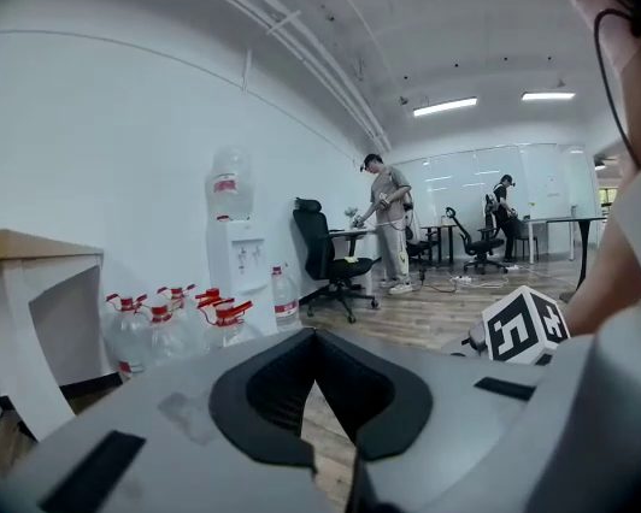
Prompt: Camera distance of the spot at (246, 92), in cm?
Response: 115.7 cm.

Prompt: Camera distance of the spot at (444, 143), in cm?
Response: 318.2 cm.

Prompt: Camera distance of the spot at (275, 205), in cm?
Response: 152.8 cm.

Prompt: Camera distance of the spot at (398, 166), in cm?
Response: 383.3 cm.

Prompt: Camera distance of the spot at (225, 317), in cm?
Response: 51.6 cm.

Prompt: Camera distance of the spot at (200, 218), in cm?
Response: 99.0 cm.

